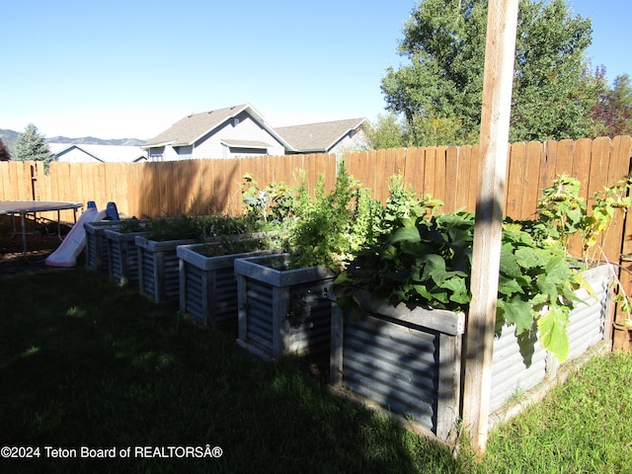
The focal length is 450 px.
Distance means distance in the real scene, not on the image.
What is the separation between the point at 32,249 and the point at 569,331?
30.5 ft

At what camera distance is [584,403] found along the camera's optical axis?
9.44 feet

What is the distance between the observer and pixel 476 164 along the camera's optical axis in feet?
15.5

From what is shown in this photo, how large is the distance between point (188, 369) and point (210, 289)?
3.31ft

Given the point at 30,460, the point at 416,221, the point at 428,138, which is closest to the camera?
the point at 30,460

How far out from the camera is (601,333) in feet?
12.7

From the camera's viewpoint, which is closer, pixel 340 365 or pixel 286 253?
pixel 340 365

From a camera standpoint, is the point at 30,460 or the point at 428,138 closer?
the point at 30,460

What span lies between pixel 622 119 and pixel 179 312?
105ft

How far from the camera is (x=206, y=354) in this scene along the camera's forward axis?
11.8ft

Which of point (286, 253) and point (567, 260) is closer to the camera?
point (567, 260)

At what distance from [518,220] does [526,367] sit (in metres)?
1.59

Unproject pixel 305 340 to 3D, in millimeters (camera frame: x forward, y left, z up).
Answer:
(3607, 83, -821)

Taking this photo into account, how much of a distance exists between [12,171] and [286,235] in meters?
11.3

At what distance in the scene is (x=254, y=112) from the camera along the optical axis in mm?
25344

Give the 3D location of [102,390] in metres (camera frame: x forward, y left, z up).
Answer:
(2.98, 1.41, -1.01)

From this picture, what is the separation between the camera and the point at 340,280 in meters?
2.87

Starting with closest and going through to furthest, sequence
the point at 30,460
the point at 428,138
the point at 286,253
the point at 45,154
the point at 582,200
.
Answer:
the point at 30,460 → the point at 582,200 → the point at 286,253 → the point at 428,138 → the point at 45,154

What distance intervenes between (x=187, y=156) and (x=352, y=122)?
1205 cm

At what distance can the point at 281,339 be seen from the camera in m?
3.45

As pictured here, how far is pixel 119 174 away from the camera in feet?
39.3

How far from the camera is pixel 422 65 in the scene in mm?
24812

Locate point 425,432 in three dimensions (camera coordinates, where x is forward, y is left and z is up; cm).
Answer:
(245, -59, -106)
